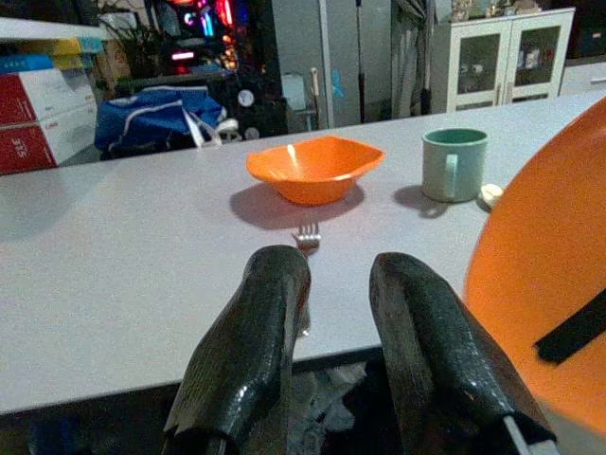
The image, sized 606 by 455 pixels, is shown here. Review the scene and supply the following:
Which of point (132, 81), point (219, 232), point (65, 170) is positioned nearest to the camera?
point (219, 232)

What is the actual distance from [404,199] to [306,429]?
21.77 inches

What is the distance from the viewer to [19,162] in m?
0.810

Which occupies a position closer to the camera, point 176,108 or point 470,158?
point 470,158

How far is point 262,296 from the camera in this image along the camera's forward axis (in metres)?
0.071

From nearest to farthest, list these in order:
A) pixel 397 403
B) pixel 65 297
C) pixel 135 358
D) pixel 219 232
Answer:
1. pixel 397 403
2. pixel 135 358
3. pixel 65 297
4. pixel 219 232

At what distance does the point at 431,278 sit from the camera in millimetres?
77

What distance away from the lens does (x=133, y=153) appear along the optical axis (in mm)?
911

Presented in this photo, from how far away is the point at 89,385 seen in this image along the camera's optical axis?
10.95 inches

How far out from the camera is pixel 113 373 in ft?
0.938

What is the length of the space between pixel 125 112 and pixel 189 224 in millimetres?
494

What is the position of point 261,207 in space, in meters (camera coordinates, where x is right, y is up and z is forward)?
(-0.058, 0.029, 0.519)

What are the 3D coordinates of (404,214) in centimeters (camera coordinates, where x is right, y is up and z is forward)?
(11.9, 1.6, 46.1)

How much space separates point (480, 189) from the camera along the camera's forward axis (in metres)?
0.473

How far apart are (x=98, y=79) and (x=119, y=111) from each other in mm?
280

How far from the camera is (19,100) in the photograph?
2.472ft

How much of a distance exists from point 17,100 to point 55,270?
52.6 cm

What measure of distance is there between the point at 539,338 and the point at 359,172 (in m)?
0.307

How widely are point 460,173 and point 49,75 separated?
0.863 metres

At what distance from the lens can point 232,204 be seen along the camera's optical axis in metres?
0.535

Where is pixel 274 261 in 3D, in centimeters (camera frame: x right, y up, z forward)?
(-0.7, -0.7, 8.7)

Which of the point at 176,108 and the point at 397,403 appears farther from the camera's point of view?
the point at 176,108

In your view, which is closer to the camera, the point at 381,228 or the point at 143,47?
the point at 381,228
